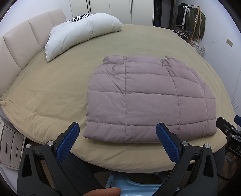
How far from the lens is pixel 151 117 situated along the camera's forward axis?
0.606ft

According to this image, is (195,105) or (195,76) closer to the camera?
(195,105)

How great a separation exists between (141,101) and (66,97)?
9.81 inches

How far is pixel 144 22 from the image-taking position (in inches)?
61.46

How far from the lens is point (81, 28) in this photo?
1.867 ft

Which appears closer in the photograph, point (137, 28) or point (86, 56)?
point (86, 56)

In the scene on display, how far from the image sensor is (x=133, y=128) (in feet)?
0.593

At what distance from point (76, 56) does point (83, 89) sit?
0.997ft

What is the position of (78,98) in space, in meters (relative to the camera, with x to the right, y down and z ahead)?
(-0.131, 0.003, 0.284)

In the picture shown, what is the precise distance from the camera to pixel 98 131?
0.184 metres

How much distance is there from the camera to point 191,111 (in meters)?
0.177

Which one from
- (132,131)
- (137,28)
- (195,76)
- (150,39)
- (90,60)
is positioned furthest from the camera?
(137,28)

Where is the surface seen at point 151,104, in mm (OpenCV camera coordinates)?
(76, 15, 201)

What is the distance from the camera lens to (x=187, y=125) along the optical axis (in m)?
0.159

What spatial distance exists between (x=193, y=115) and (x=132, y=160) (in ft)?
0.592

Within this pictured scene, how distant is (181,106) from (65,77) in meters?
0.434

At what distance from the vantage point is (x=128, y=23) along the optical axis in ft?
5.289
